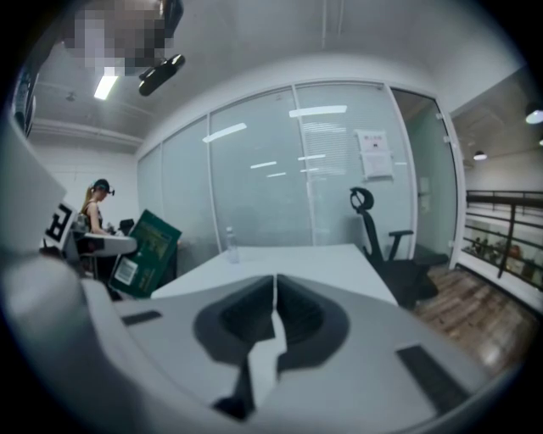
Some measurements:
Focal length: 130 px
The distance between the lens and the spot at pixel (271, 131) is 1172 millimeters.
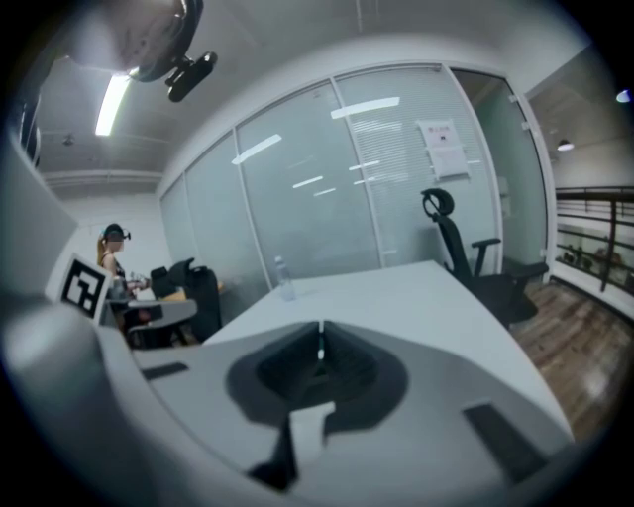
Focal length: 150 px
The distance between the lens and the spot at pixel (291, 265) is 1361 millimeters.
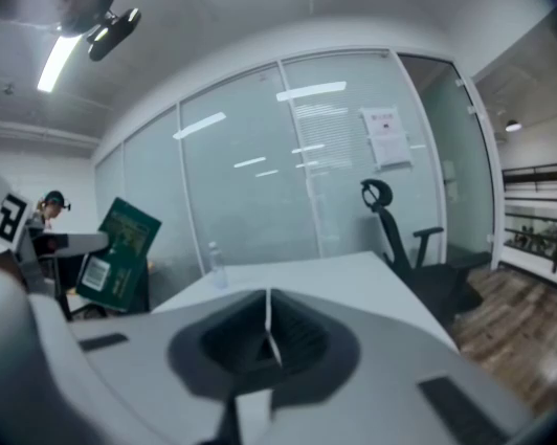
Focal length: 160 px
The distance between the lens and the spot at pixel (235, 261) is 1331 millimeters.
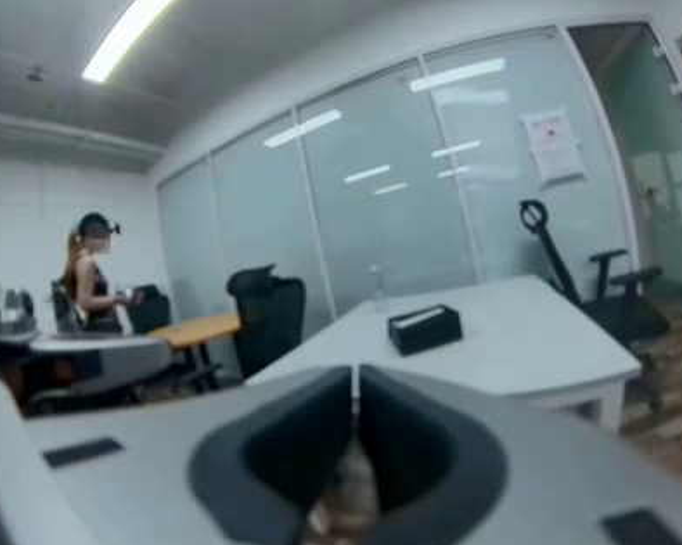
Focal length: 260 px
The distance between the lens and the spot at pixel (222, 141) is 2366 millimeters.
